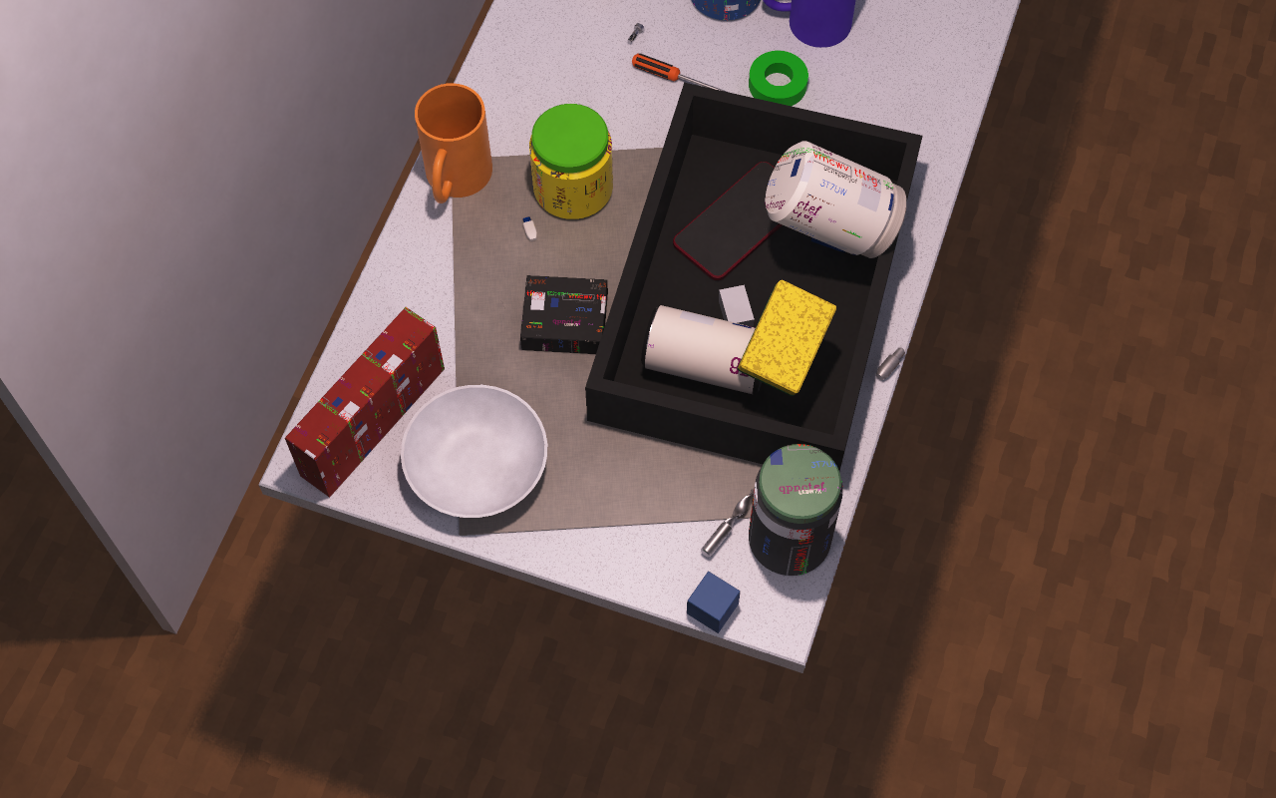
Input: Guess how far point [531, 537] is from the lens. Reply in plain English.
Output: Around 1.81 m.
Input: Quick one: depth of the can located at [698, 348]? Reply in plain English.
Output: 1.82 m.
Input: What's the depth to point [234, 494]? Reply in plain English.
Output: Roughly 2.52 m.
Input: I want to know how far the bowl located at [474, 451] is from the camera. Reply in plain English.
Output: Depth: 1.84 m.
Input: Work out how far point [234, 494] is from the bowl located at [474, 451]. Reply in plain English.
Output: Estimated: 0.78 m.
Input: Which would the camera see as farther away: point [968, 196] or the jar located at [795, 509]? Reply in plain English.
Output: Probably point [968, 196].
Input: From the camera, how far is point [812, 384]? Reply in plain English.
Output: That's 1.87 m.
